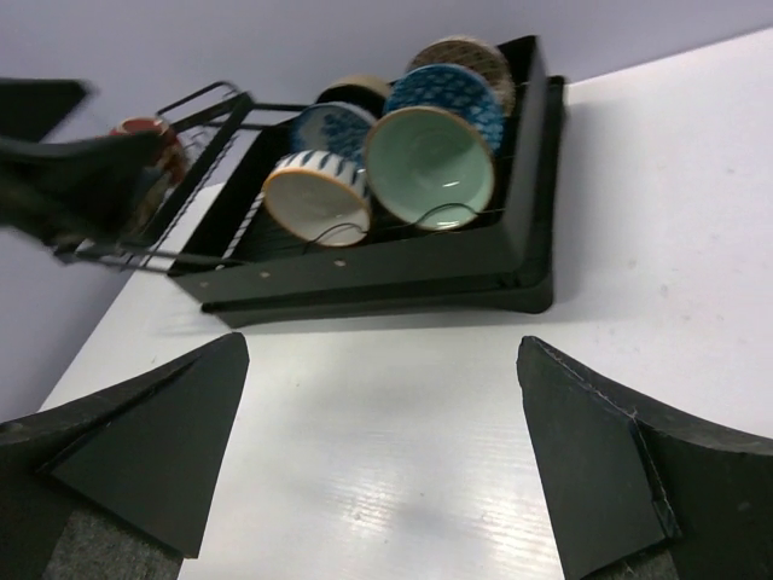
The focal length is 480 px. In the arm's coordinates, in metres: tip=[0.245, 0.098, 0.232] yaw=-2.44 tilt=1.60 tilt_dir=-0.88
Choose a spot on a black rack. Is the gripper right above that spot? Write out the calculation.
Black rack: pixel (250, 272)
Spot straight below the gripper: (561, 530)
Offset right in the picture ~ -0.236 m
Offset up in the picture ~ 0.247 m
Picture right, in the arm's axes = (cos(yaw), sin(yaw)) = (cos(-2.44), sin(-2.44)) = (-0.764, -0.645)
Picture up, in the arm's axes = (-sin(yaw), cos(yaw)) = (0.645, -0.764)
Move = offset right * picture right + offset up * picture up = -0.236 * (-0.764, -0.645) + 0.247 * (0.645, -0.764) = (0.340, -0.036) m
Goal = tip + move = (0.245, 0.098) + (0.340, -0.036) = (0.585, 0.062) m
Length of the move = sqrt(0.340**2 + (-0.036)**2) = 0.342 m
Lined up (within 0.02 m)? 0.342 >= 0.02, so no
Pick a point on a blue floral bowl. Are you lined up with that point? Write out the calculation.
Blue floral bowl: pixel (449, 87)
Spot straight below the gripper: (561, 530)
Offset right in the picture ~ 0.008 m, ignoring height (the point only appears left of the landing spot because of the viewpoint)
Offset up in the picture ~ 0.339 m
Picture right, in the arm's axes = (cos(yaw), sin(yaw)) = (cos(-2.44), sin(-2.44)) = (-0.764, -0.645)
Picture up, in the arm's axes = (-sin(yaw), cos(yaw)) = (0.645, -0.764)
Move = offset right * picture right + offset up * picture up = 0.008 * (-0.764, -0.645) + 0.339 * (0.645, -0.764) = (0.213, -0.264) m
Goal = tip + move = (0.245, 0.098) + (0.213, -0.264) = (0.458, -0.166) m
Length of the move = sqrt(0.213**2 + (-0.264)**2) = 0.339 m
Lined up (within 0.02 m)? 0.339 >= 0.02, so no
